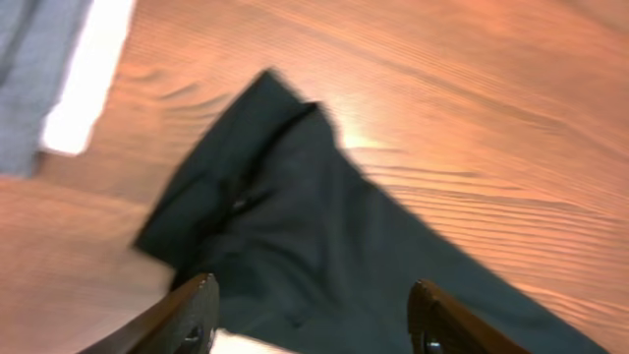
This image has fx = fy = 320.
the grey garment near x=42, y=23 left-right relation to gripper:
left
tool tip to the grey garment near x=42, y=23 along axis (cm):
18
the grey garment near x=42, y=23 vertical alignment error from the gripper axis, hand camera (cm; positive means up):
7
